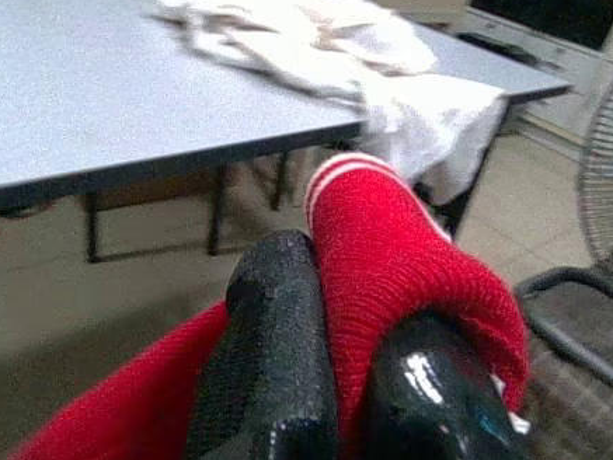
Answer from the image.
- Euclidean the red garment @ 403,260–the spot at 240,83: 55.1 cm
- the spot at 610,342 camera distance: 87.3 cm
